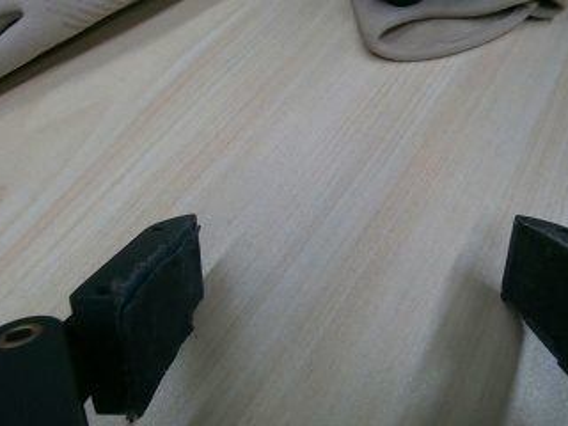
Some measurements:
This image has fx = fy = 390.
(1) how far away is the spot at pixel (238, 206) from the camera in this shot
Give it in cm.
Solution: Estimated at 12 centimetres.
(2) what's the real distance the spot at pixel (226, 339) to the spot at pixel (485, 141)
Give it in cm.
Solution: They're about 10 centimetres apart.
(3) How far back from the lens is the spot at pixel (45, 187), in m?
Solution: 0.13 metres, roughly.
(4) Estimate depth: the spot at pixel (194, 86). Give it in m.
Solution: Approximately 0.14 metres.
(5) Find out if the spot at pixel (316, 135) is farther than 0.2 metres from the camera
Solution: no
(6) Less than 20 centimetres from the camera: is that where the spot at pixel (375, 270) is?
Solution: yes
